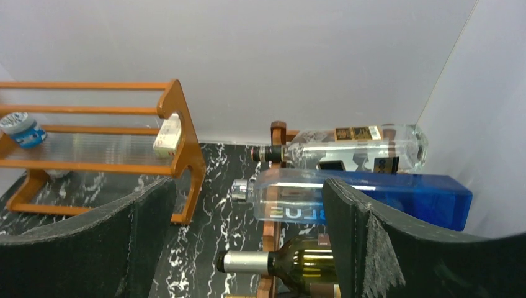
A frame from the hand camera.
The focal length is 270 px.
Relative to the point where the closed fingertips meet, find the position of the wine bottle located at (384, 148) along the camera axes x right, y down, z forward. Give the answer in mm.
193, -22, 262
